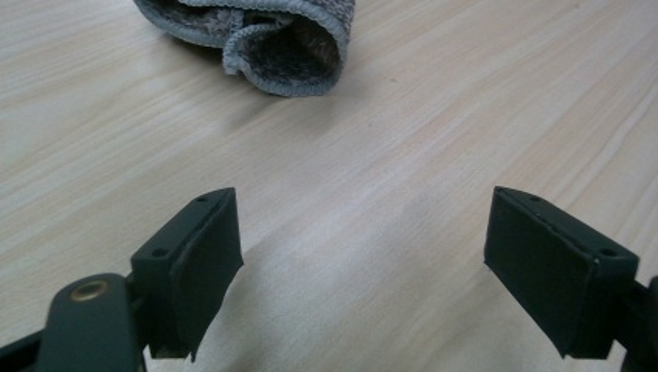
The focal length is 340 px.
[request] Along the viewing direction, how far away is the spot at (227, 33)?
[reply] approximately 5.4 in
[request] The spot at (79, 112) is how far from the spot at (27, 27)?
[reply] approximately 2.6 in
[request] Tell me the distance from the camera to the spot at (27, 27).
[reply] approximately 6.5 in
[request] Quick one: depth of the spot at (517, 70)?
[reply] approximately 7.1 in
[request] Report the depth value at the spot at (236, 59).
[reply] approximately 5.1 in
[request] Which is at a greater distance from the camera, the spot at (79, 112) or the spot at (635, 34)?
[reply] the spot at (635, 34)
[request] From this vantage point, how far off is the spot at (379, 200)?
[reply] approximately 5.3 in
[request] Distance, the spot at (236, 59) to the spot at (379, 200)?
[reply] approximately 3.1 in
